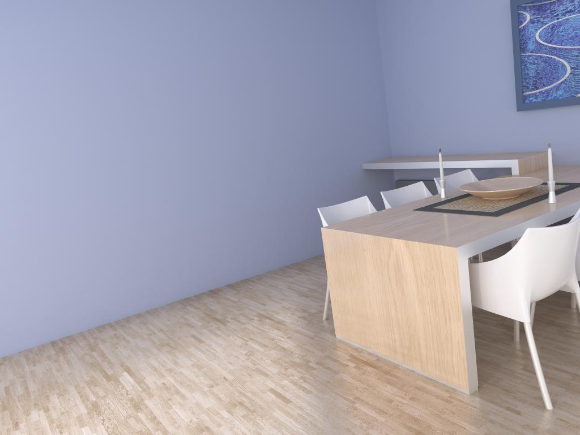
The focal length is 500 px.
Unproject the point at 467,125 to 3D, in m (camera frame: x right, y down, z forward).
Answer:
(1.69, -0.88, 4.78)

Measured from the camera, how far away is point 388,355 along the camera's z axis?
9.16ft

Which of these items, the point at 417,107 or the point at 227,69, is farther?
the point at 417,107

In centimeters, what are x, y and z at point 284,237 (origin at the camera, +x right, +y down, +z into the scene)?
(-6, 19, 496)

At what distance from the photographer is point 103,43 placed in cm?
391

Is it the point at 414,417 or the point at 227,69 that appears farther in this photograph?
the point at 227,69

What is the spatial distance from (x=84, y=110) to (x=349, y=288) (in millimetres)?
2470

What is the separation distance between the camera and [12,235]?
12.0 ft

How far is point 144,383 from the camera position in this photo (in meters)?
2.95

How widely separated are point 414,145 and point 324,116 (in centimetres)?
105

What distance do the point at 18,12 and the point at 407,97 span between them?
3.62 meters

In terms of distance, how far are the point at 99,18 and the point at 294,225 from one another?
2.49 m

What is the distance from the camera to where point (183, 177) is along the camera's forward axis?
4.35 meters

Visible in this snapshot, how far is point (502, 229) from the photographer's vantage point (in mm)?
2426

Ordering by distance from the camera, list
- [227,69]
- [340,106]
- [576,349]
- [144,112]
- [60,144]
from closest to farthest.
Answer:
[576,349] < [60,144] < [144,112] < [227,69] < [340,106]

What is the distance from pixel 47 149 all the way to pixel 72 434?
7.01ft

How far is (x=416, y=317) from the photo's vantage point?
2.54 metres

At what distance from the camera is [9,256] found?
3659 mm

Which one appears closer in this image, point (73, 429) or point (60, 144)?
point (73, 429)

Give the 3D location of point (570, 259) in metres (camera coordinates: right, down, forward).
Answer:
(1.26, 0.19, 2.25)

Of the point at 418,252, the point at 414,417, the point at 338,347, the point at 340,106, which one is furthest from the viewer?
the point at 340,106

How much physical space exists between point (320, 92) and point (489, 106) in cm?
161

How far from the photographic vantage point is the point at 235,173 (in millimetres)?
4615
